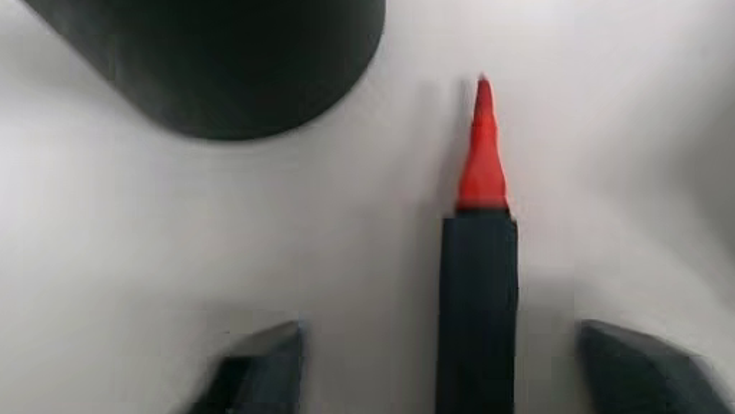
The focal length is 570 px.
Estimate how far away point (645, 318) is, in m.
0.103
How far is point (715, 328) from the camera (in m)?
0.102
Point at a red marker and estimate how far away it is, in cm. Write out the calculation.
Location: (478, 329)
Opposite edges: (437, 355), (515, 356)
Span in the image = sqrt((515 - 437)^2 + (356 - 355)^2) = 78 px
Physical span ≈ 1.3 cm
Depth = focal length * physical span / span in the image = 570 * 1.3 / 78 = 9.5 cm
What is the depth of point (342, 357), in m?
0.103
